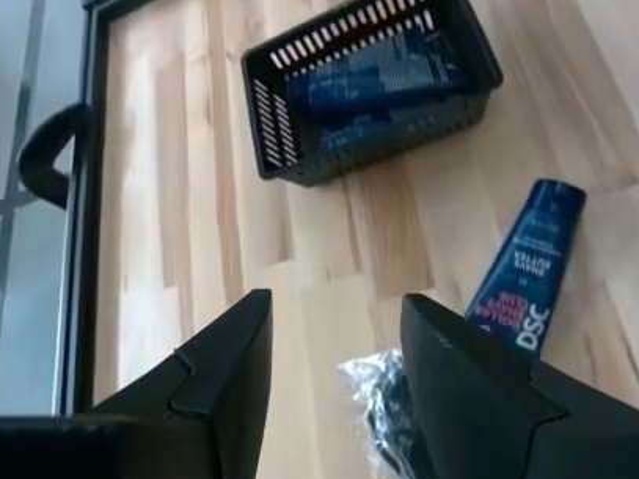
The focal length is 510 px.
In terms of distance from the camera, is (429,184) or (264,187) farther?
(264,187)

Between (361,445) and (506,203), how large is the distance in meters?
0.170

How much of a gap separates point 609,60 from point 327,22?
18.3 cm

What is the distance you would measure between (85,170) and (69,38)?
2.164 m

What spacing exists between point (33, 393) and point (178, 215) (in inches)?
58.64

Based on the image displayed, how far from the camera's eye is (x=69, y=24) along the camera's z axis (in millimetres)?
2275

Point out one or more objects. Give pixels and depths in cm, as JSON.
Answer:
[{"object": "silvery packet", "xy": [380, 404], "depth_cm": 29.5}]

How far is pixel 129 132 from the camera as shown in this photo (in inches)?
18.95

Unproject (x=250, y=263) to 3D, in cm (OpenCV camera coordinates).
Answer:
(-5.2, 1.7, 37.6)

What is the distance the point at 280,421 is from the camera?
32.7 cm

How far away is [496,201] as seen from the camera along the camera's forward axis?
0.321 m

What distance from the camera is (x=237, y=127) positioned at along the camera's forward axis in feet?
1.402

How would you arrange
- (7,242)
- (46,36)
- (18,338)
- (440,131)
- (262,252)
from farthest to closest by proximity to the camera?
(46,36) > (7,242) > (18,338) > (262,252) > (440,131)

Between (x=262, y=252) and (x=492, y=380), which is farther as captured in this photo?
(x=262, y=252)

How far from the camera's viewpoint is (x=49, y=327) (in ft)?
5.398

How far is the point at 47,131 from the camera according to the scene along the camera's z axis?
0.461m

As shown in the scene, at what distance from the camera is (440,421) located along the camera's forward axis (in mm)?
86

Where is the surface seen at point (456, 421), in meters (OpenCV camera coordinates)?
(0.021, 0.028, 0.080)
